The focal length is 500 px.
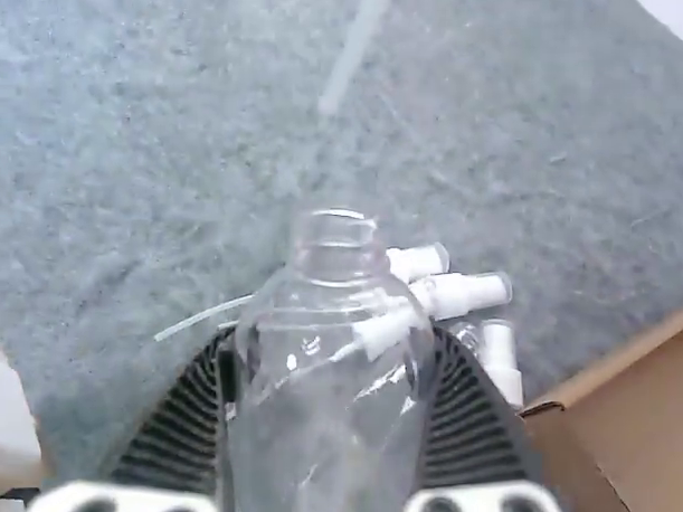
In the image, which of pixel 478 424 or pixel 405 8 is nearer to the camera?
pixel 478 424

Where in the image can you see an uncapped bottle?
(324,305)

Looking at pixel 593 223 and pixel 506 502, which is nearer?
pixel 506 502

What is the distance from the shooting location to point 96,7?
32.6 cm

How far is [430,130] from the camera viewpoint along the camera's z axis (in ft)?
1.021

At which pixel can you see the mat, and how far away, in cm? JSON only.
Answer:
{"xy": [123, 154], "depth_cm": 27.9}

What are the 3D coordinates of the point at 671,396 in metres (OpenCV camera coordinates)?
(0.166, 0.070, 0.249)

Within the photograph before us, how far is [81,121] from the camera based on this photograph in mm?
286

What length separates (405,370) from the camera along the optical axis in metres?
0.121

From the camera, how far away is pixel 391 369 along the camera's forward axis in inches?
4.80

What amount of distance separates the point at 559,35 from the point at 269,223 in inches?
10.10

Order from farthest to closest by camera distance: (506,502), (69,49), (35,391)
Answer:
1. (69,49)
2. (35,391)
3. (506,502)

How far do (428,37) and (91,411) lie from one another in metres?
0.301

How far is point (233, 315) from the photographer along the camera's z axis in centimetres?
24.5

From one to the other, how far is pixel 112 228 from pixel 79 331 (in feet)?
0.177

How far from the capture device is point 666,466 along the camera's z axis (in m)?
0.233

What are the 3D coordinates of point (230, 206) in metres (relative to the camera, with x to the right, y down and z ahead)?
(-0.059, -0.027, 0.271)

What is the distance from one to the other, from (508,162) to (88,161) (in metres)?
0.239

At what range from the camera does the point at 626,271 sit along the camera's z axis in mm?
282
